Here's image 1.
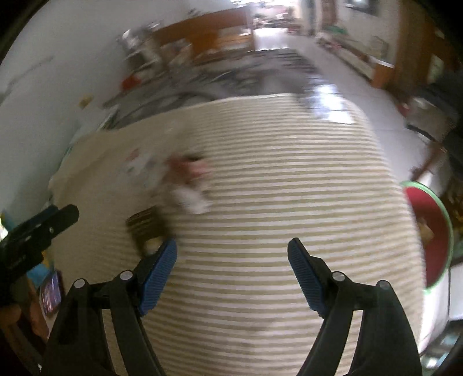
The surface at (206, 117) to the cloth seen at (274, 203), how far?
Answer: Around 21.9 cm
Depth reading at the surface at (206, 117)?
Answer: Around 32.1 cm
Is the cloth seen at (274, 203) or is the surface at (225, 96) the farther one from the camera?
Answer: The surface at (225, 96)
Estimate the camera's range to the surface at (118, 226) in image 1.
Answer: Around 24.4 cm
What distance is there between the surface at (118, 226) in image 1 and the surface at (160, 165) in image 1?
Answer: Around 12.6 cm
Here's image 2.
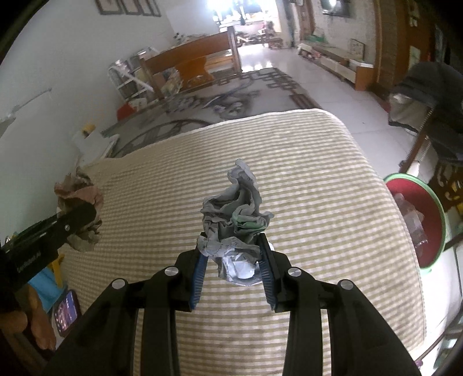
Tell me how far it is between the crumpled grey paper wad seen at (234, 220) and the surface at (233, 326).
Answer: Around 15.8 cm
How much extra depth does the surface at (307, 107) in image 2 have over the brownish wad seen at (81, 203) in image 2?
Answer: Around 24.3 cm
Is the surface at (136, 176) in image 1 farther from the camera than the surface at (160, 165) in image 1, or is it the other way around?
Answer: The surface at (160, 165) in image 1
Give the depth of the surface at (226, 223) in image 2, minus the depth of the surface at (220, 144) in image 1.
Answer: -16.6 cm
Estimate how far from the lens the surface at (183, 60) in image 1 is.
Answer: Around 56.3 cm
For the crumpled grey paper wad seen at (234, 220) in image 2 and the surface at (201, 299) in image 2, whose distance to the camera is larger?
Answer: The surface at (201, 299) in image 2
